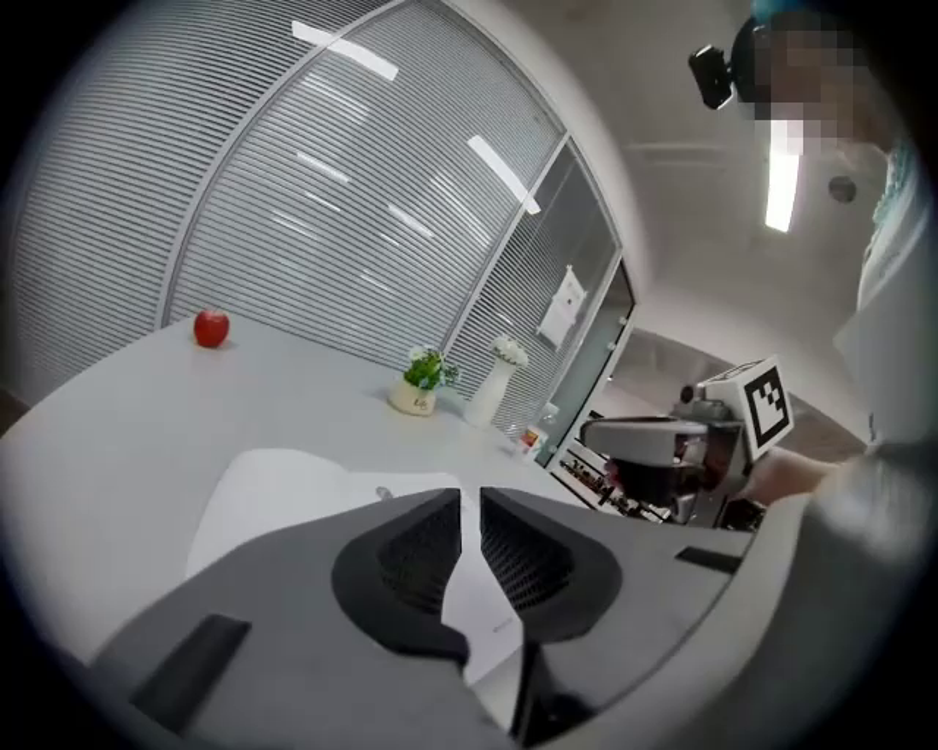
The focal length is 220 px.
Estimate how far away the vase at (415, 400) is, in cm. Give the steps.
True size ≈ 12.1 cm
Edges: (390, 391), (432, 407)
Size in pixels = sqrt((432 - 390)^2 + (407 - 391)^2) = 45 px
Depth = focal length * true size / size in pixels = 220 * 12.1 / 45 = 59.2 cm
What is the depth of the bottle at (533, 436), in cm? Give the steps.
True size ≈ 17.8 cm
Edges: (520, 458), (555, 405)
Size in pixels = sqrt((555 - 520)^2 + (458 - 405)^2) = 64 px
Depth = focal length * true size / size in pixels = 220 * 17.8 / 64 = 61.2 cm
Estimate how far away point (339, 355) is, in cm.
72.0
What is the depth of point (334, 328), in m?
0.734
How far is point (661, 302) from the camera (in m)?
2.100
